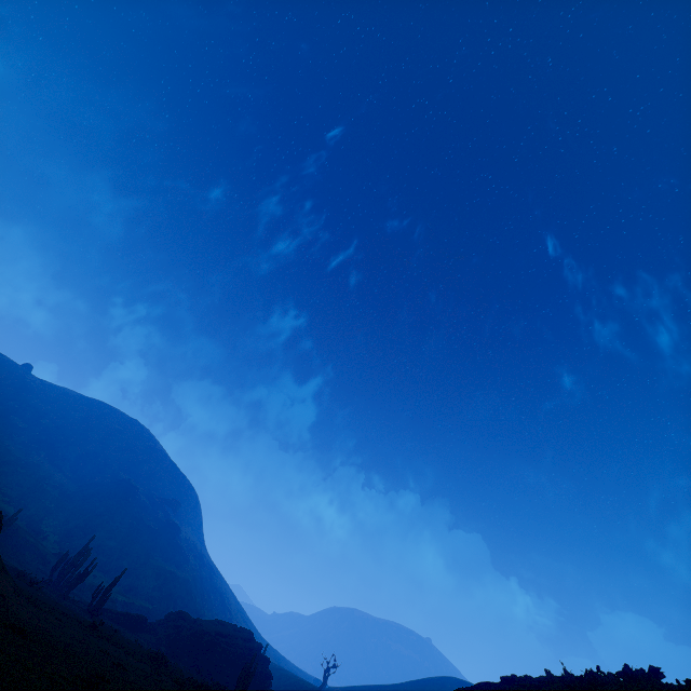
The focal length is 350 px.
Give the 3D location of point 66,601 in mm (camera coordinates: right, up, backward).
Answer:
(-23906, -21964, -29594)

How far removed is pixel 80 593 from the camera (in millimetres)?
47469

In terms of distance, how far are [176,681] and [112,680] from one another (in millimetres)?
9835

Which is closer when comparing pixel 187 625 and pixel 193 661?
pixel 193 661

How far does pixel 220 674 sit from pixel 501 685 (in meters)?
36.1

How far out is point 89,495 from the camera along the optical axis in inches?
3078

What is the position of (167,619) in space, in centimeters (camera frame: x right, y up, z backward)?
(-2100, -3236, -4084)

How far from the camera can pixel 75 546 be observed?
63000 mm

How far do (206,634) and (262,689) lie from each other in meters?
9.88

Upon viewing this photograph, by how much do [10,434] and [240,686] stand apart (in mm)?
84949

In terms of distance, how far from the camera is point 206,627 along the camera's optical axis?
38.2 meters

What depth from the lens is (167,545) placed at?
7938 cm

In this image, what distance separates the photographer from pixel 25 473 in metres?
70.1

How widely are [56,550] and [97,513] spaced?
47.5 ft

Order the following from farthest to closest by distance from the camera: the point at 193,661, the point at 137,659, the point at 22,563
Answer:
the point at 22,563 → the point at 193,661 → the point at 137,659

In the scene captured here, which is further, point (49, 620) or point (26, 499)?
point (26, 499)

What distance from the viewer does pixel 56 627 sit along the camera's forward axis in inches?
539

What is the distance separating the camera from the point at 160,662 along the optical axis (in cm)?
2094

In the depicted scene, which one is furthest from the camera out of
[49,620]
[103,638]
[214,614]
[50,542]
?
[214,614]

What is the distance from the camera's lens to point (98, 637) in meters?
18.3

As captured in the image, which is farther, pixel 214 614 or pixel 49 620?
pixel 214 614

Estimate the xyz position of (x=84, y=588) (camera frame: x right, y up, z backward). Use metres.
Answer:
(-37.14, -34.68, -49.22)

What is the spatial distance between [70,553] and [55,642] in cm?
6935
